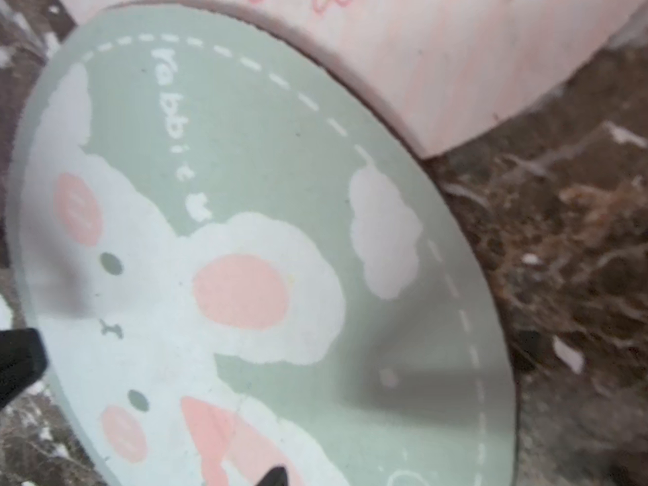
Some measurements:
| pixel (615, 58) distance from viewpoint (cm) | 6.5 |
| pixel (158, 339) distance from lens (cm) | 16.4 |
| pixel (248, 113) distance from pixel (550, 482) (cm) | 10.6 |
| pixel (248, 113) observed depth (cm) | 11.4 |
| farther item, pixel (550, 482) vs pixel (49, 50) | pixel (49, 50) |
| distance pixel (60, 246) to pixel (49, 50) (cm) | 6.0 |
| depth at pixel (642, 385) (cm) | 8.0 |
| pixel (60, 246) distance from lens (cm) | 17.8 |
